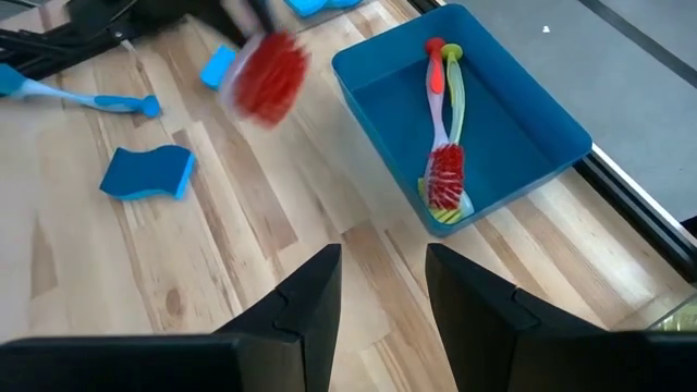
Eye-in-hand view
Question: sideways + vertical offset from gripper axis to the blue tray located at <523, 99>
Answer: right by 18.5 centimetres, up by 1.6 centimetres

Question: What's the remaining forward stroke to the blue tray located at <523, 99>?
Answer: approx. 33.0 centimetres

